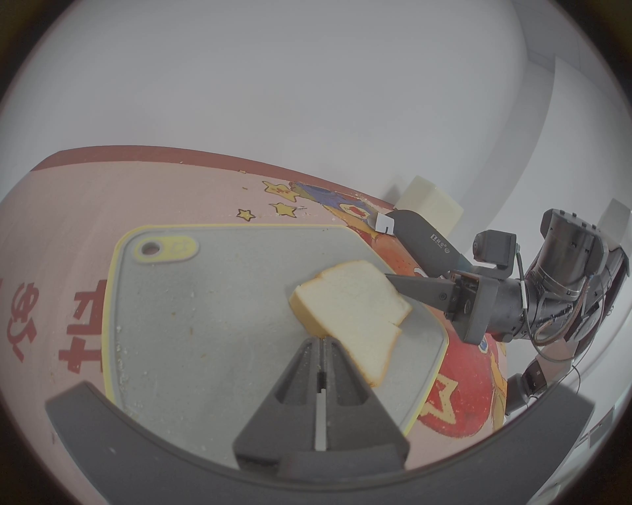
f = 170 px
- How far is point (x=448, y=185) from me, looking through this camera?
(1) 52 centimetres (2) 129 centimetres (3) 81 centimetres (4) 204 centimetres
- 3
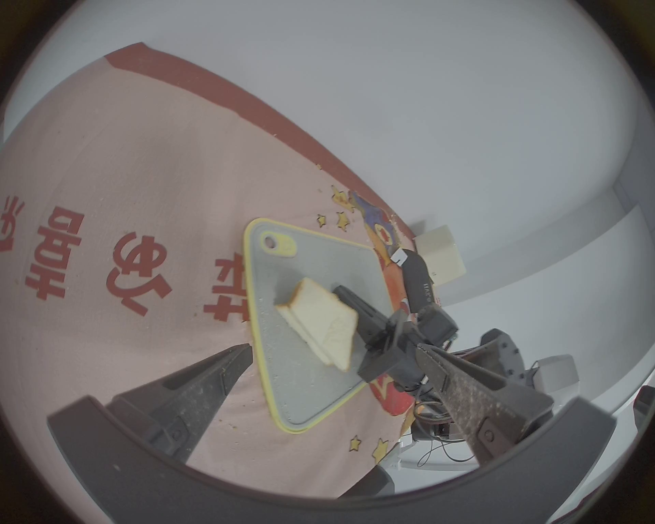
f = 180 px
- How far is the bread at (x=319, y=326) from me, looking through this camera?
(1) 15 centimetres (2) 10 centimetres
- 1
